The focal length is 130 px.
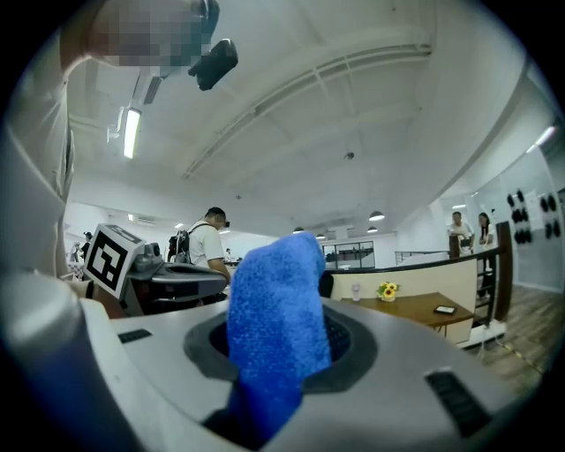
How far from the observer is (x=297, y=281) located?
0.245 ft

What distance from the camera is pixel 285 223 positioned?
5.960 meters

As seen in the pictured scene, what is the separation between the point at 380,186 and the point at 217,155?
5120 mm

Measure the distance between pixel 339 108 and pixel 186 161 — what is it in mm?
3475

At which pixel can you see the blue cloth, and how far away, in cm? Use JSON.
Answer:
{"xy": [276, 331], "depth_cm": 5.8}

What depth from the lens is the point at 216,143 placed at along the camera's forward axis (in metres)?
2.254

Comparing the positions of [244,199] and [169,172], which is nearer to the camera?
[169,172]

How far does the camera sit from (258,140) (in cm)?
258.9

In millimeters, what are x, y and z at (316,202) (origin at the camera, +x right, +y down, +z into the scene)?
(1339, -1004, 5269)

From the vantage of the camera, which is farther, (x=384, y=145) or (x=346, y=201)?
(x=346, y=201)

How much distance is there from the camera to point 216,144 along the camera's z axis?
2274 millimetres

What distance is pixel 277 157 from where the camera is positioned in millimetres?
3102

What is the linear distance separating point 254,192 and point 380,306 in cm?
449.2

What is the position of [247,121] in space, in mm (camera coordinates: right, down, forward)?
(-611, -1808, 1880)

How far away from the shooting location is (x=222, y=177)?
11.960 ft

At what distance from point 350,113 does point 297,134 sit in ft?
3.764

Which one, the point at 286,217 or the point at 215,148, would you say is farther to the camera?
the point at 286,217

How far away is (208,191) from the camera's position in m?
3.669
